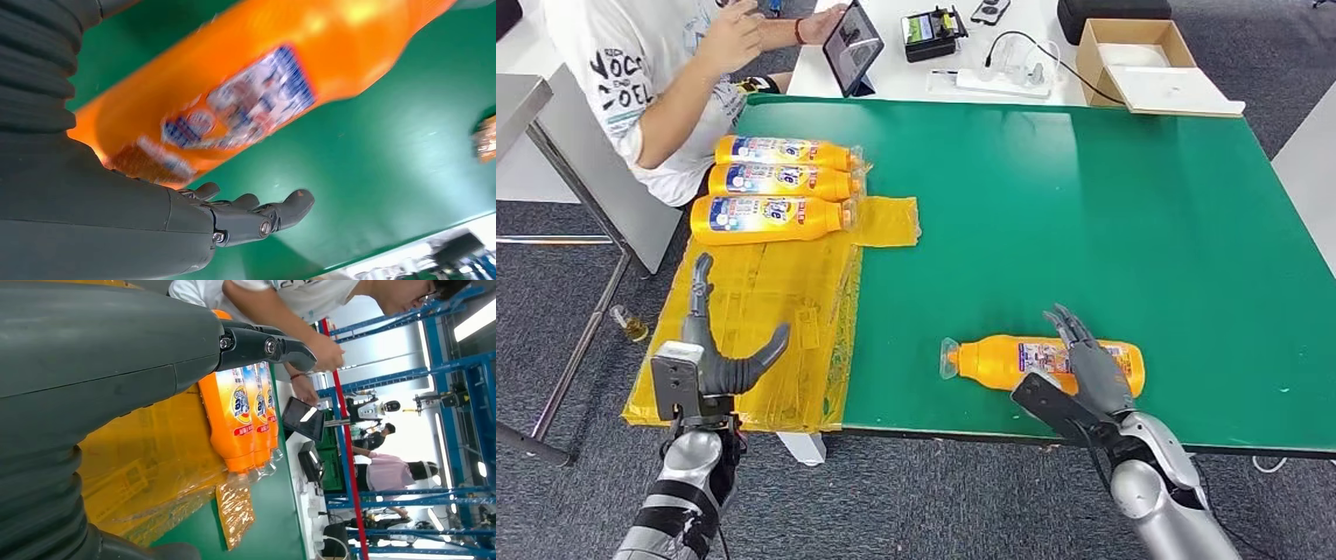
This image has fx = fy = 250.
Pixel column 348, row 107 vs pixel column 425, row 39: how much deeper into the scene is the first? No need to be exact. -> It's 45 mm deeper.
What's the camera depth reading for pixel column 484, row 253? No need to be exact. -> Pixel column 484, row 253 sits about 736 mm away.
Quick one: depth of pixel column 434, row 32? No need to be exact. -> I'd say 228 mm.
